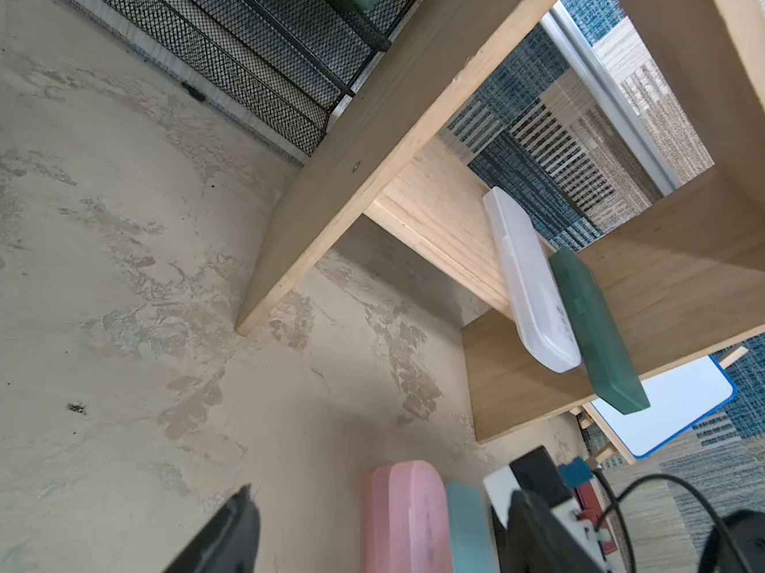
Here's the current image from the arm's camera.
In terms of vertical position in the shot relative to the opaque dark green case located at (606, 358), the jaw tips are further down.
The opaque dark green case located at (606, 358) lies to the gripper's right.
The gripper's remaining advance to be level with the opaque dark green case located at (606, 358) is 10 inches.
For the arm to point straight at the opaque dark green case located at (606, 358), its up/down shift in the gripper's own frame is 6 inches down.
